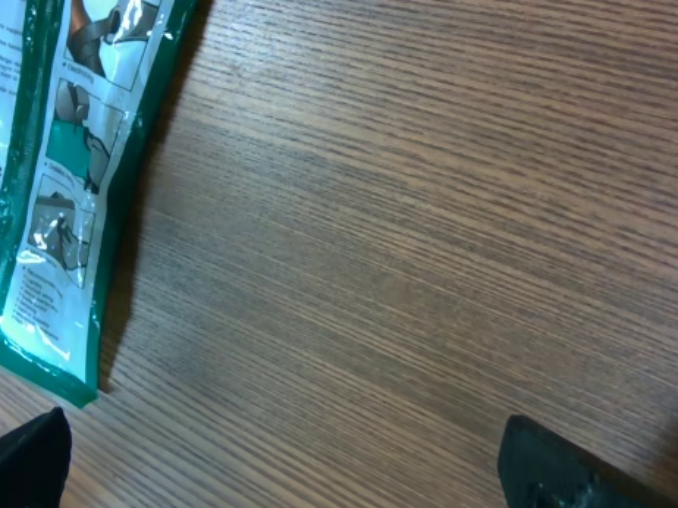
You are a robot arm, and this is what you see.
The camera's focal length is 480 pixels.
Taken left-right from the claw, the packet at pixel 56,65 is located 105 mm to the left.
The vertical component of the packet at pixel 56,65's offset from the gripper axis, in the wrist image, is 64 mm up.
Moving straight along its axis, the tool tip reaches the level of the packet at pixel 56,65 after 161 mm.
